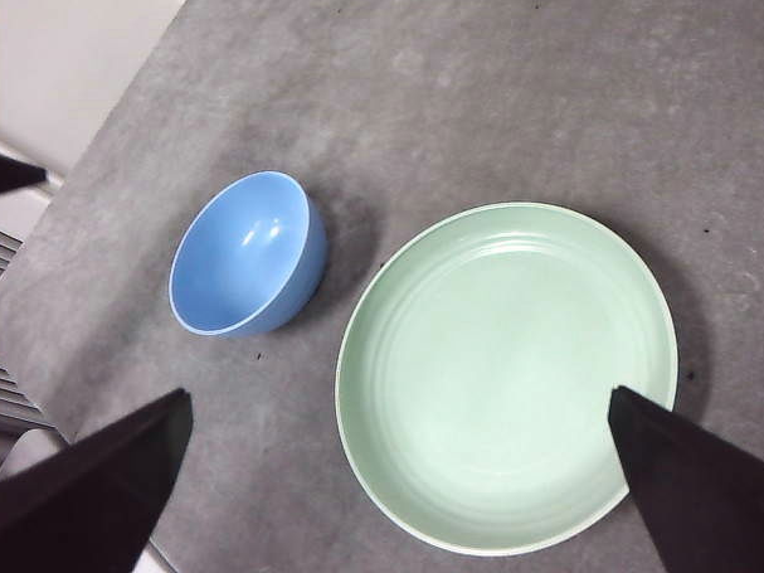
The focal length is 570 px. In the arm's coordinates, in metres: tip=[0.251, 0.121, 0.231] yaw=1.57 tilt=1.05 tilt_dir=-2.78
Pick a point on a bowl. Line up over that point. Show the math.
Bowl: at (246, 255)
Going straight down, the gripper lands at: (627, 536)
Error right in the picture ≈ -0.263 m
Error up in the picture ≈ 0.232 m
Picture right, in the arm's axes = (cos(yaw), sin(yaw)) = (cos(1.57), sin(1.57)) = (0.001, 1.000)
Picture up, in the arm's axes = (-sin(yaw), cos(yaw)) = (-1.000, 0.001)
Move = error right × picture right + error up × picture up = -0.263 × (0.001, 1.000) + 0.232 × (-1.000, 0.001) = (-0.232, -0.263) m
Goal = tip + move = (0.251, 0.121) + (-0.232, -0.263) = (0.019, -0.142) m
Distance to move = √((-0.232)² + (-0.263)²) = 0.351 m
Lined up already (within 0.02 m)? 0.351 ≥ 0.02, so no
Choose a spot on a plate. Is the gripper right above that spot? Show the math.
Plate: at (506, 374)
Going straight down, the gripper lands at: (627, 536)
Error right in the picture ≈ -0.048 m
Error up in the picture ≈ 0.086 m
Picture right, in the arm's axes = (cos(yaw), sin(yaw)) = (cos(1.57), sin(1.57)) = (0.001, 1.000)
Picture up, in the arm's axes = (-sin(yaw), cos(yaw)) = (-1.000, 0.001)
Move = error right × picture right + error up × picture up = -0.048 × (0.001, 1.000) + 0.086 × (-1.000, 0.001) = (-0.086, -0.048) m
Goal = tip + move = (0.251, 0.121) + (-0.086, -0.048) = (0.165, 0.073) m
Distance to move = √((-0.086)² + (-0.048)²) = 0.098 m
Lined up (within 0.02 m)? 0.098 ≥ 0.02, so no
